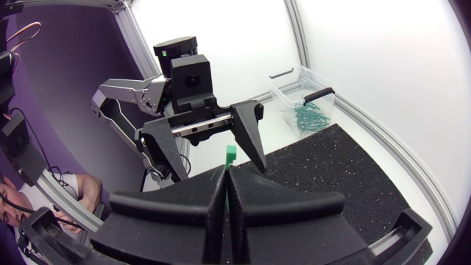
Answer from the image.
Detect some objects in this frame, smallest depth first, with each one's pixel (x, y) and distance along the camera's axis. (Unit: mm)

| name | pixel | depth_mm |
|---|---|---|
| black foam mat | [328, 160] | 428 |
| clear plastic bin | [304, 98] | 434 |

